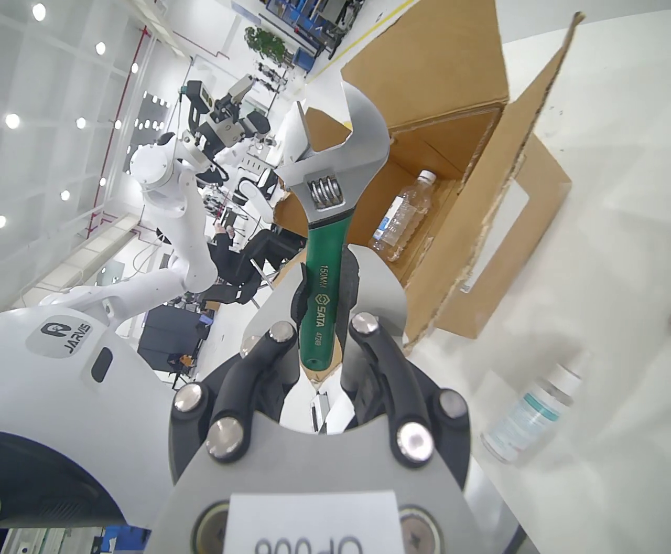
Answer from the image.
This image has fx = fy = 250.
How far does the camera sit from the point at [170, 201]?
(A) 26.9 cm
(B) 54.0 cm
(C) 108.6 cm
(B)
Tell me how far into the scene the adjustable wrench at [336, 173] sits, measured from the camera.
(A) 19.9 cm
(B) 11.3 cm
(B)
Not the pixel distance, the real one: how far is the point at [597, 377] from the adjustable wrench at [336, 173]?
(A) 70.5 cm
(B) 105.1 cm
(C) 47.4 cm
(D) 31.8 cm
(D)
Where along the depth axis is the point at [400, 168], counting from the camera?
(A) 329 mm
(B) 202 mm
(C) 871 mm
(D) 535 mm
(D)
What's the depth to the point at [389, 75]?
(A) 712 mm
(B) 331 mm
(B)
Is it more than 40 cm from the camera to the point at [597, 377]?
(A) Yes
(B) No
(B)
